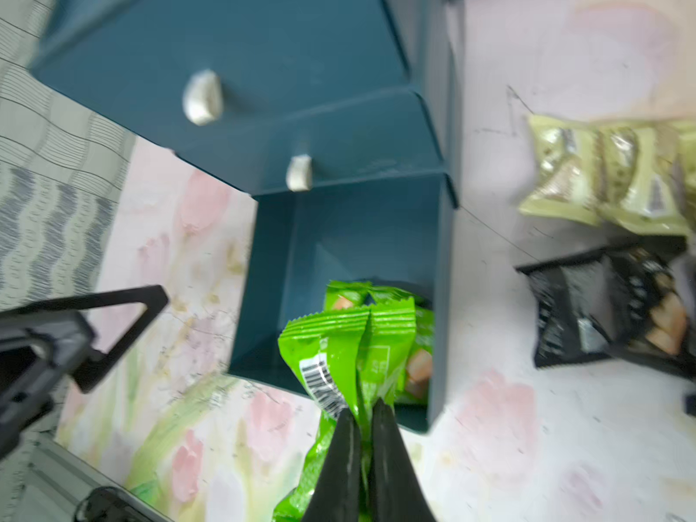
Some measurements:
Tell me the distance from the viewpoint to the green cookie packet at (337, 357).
9.8 centimeters.
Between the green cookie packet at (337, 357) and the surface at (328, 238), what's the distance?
23.2 centimeters.
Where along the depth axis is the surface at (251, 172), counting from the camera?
23.9 centimeters.
